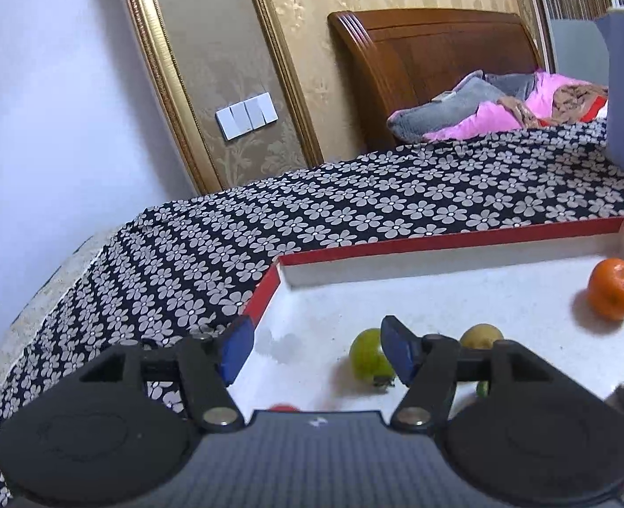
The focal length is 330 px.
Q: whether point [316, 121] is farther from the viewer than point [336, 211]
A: Yes
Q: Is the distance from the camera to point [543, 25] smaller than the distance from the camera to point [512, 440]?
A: No
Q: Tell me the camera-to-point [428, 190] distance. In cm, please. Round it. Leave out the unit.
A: 38
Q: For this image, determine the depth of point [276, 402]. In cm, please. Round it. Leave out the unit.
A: 21
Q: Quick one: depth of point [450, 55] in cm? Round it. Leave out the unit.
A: 117
